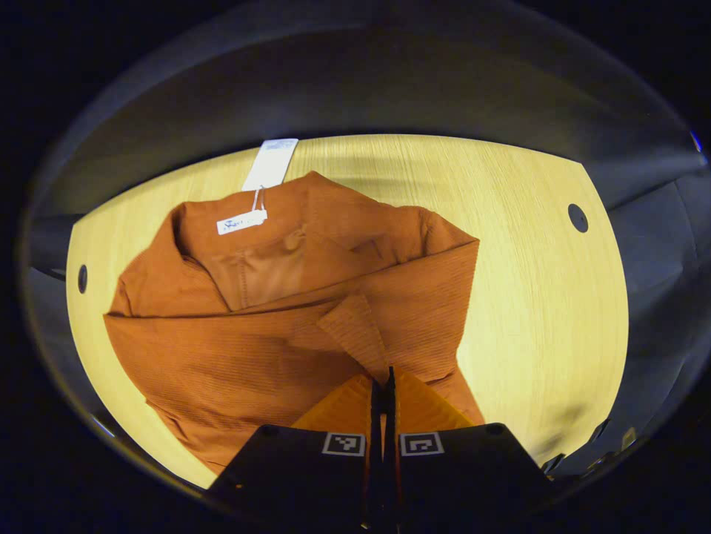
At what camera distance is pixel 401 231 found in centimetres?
22.0

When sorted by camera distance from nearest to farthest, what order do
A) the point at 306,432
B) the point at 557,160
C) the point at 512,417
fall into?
1. the point at 306,432
2. the point at 512,417
3. the point at 557,160

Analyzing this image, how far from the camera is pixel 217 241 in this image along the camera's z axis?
0.217 m

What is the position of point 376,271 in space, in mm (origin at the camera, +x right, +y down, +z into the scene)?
(19, 5, 208)

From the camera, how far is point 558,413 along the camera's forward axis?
6.35 inches

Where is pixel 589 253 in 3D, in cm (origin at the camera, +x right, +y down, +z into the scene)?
(34.1, -2.8, 21.9)

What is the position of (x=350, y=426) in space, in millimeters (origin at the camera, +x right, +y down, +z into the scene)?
(-5, 73, 76)

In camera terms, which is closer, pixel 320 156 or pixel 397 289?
pixel 397 289

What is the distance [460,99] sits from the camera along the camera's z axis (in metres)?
0.176

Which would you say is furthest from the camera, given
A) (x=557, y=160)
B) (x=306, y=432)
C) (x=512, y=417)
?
(x=557, y=160)

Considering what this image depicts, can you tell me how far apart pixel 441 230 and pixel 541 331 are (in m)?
0.175

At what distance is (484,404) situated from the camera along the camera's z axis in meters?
0.179

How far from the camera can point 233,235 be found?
0.219 metres

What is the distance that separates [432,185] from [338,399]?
253 millimetres

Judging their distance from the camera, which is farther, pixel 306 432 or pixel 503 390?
pixel 503 390

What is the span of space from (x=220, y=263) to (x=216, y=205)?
0.075 metres

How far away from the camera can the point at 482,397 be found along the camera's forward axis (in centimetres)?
18.1

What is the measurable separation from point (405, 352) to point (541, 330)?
166mm

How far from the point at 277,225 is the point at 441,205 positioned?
0.176m

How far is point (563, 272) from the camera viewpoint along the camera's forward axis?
0.213 metres

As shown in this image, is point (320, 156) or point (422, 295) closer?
point (422, 295)

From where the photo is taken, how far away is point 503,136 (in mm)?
238

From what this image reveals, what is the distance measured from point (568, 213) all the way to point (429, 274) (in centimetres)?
26.3
